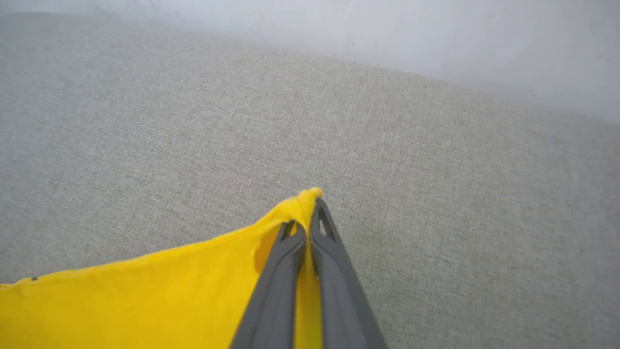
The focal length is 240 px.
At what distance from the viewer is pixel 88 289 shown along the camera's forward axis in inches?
5.58

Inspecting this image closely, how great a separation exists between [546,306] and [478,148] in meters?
0.123

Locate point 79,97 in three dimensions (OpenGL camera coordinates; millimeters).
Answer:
(-235, 77, -237)

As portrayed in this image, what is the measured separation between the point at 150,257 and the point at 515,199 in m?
0.268

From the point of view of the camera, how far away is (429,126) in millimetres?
214

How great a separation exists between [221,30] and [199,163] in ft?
1.130

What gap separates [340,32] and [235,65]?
0.627ft

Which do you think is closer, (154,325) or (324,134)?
(154,325)

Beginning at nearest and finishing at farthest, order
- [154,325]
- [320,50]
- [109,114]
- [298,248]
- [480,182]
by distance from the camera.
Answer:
[298,248]
[154,325]
[480,182]
[109,114]
[320,50]

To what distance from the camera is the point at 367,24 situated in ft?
1.097

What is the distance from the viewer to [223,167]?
0.192 metres

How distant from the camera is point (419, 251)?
6.35 inches

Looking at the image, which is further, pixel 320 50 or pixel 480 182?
pixel 320 50

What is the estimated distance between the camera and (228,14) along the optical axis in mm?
391

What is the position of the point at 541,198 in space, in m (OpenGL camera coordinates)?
(0.185, -0.021, -0.181)

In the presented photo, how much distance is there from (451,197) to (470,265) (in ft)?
0.162

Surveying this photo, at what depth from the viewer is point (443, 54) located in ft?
1.099

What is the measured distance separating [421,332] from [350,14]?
371 mm

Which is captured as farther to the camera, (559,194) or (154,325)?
(559,194)

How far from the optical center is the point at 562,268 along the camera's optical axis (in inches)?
6.17

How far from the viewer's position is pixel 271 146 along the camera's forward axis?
0.664ft

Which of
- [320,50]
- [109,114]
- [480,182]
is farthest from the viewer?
[320,50]

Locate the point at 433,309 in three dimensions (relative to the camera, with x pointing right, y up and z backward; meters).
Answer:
(0.079, -0.085, -0.146)
